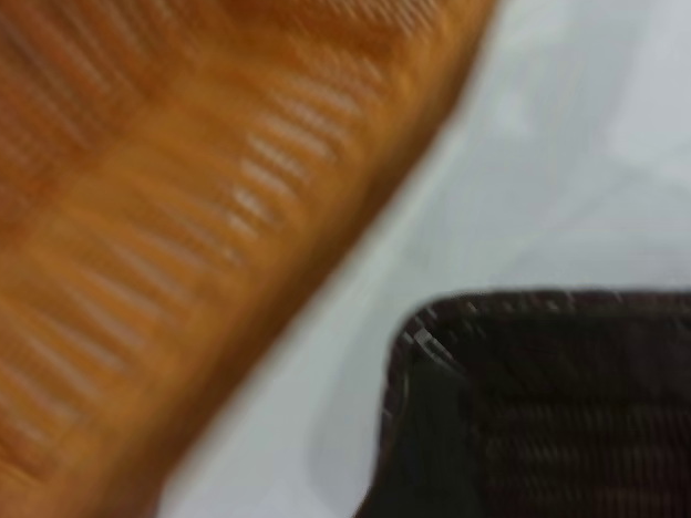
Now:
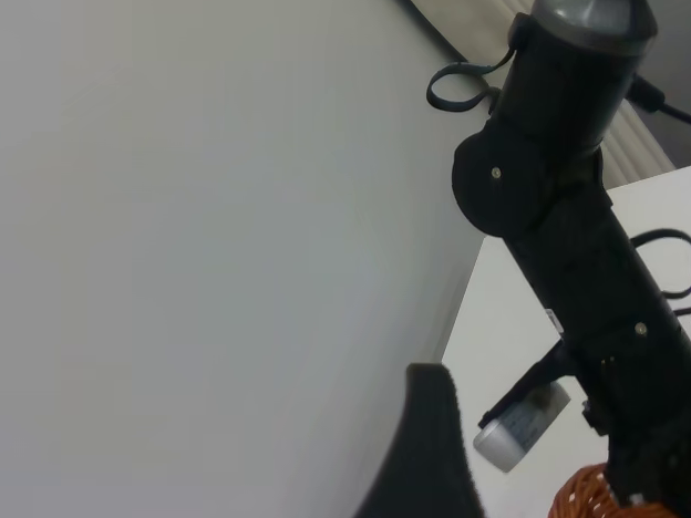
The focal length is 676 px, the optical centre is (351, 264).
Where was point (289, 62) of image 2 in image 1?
out of view
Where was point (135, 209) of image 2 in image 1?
out of view
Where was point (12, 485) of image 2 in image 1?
out of view
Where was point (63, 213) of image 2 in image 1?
out of view
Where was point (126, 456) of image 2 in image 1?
out of view
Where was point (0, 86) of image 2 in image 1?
out of view
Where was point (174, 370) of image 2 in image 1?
out of view
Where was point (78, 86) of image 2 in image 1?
out of view
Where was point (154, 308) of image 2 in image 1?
out of view
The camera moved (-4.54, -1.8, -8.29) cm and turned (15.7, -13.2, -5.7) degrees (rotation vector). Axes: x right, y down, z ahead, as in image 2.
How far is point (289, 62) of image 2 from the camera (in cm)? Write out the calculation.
Same point in image 1: out of view, so can't triangulate
Depth ≈ 88.6 cm
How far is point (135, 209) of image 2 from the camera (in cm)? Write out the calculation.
Same point in image 1: out of view, so can't triangulate
Depth ≈ 68.5 cm
